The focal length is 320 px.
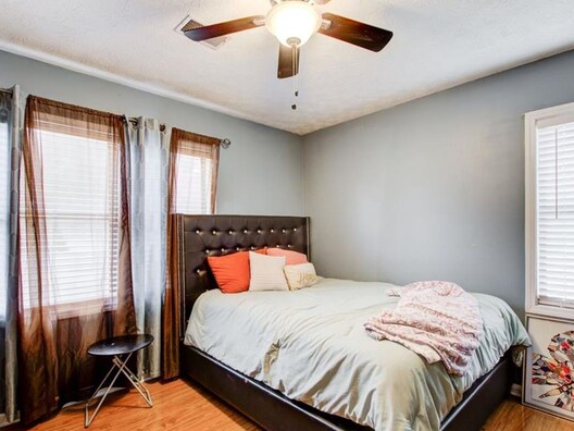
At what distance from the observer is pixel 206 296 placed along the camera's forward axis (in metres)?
2.66

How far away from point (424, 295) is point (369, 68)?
67.6 inches

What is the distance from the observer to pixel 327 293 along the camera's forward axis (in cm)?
266

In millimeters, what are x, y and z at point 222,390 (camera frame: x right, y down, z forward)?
(-457, 1237, 2253)

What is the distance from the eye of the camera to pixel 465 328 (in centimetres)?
162

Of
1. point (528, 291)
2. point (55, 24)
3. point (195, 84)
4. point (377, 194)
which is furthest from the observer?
point (377, 194)

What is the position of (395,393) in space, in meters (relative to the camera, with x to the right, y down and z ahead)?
(0.44, 0.71, 1.27)

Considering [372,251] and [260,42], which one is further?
[372,251]

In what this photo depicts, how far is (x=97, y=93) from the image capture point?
2553 millimetres

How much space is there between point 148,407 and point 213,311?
790 millimetres

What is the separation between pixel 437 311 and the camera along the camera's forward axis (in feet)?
5.62

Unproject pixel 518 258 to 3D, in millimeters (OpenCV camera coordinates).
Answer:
(1751, 325, 2384)

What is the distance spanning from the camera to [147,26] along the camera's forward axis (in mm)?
1947

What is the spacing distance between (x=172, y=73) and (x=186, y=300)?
188cm

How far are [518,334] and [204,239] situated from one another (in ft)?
8.37

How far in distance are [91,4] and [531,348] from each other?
141 inches

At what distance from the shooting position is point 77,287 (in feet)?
7.73

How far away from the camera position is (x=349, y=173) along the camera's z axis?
11.7 ft

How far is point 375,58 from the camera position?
230cm

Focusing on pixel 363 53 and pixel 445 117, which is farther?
pixel 445 117

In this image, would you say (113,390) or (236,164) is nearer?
(113,390)

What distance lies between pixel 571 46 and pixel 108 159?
11.3ft

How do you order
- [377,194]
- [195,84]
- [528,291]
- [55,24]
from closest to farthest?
[55,24]
[528,291]
[195,84]
[377,194]
